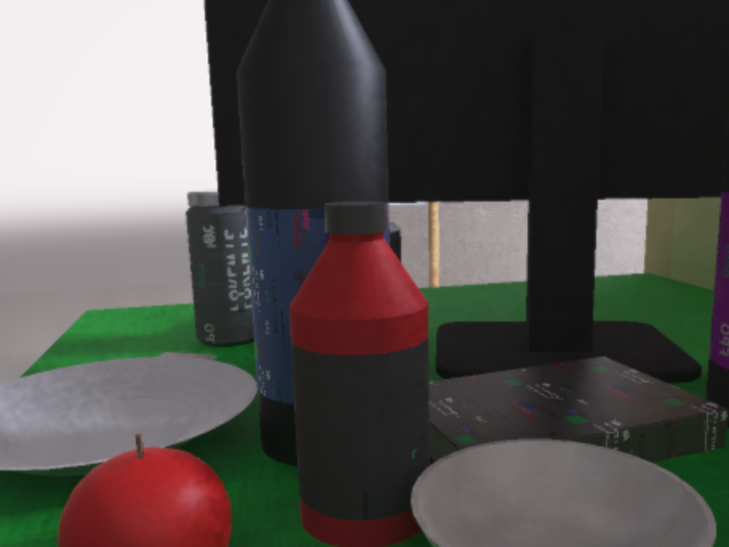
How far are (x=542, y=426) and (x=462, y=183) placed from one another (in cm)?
26.9

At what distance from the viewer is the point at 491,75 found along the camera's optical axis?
0.574m

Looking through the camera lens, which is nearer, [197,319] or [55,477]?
[55,477]

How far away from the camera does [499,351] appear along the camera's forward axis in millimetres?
591

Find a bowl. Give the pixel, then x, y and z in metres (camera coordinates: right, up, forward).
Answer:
(563, 523), at (0.098, -0.123, 0.319)

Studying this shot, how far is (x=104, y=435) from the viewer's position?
450mm

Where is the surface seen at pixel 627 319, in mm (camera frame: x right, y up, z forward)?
(294, -51, 729)

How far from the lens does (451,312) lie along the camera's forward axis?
0.787 m

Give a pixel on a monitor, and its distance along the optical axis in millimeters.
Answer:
[547, 75], 544 millimeters

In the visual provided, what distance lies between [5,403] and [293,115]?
12.08 inches

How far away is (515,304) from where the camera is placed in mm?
819

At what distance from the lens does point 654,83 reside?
56.0 centimetres

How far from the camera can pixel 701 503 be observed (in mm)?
278

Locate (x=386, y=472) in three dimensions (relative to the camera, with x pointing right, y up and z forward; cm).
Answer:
(1.0, -9.3, 30.8)

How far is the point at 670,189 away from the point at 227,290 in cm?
41.9

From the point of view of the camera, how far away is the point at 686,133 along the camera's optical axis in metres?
0.563

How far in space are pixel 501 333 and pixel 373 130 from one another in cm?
32.9

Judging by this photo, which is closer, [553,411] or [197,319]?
[553,411]
